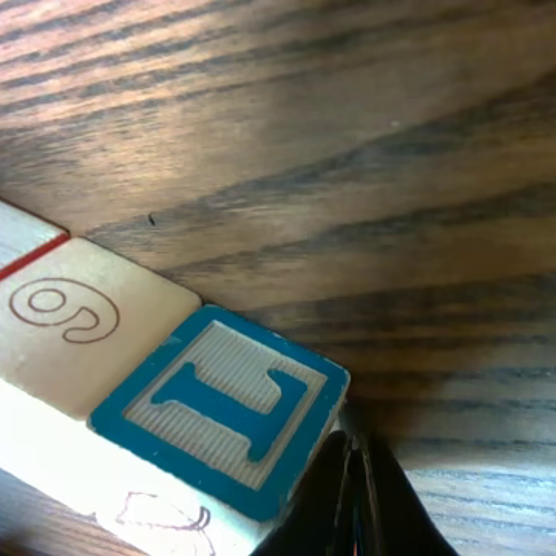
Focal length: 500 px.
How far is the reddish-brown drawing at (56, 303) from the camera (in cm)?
8.6
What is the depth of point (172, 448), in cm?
6.9
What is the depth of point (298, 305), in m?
0.084
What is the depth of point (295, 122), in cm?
6.6
